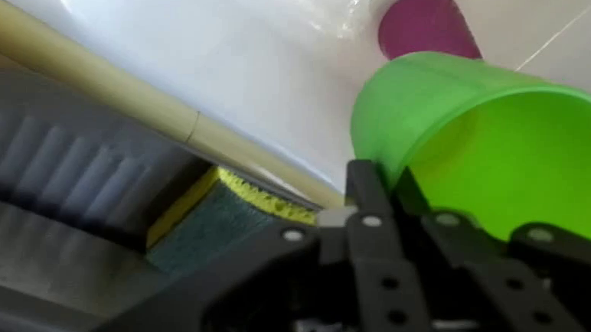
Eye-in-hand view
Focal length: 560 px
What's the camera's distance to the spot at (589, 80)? Its depth is about 53.1 centimeters.
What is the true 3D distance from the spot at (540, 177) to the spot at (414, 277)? Roughly 11.0 centimeters.
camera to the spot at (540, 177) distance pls Depth: 19.1 centimeters.
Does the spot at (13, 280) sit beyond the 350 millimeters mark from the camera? No
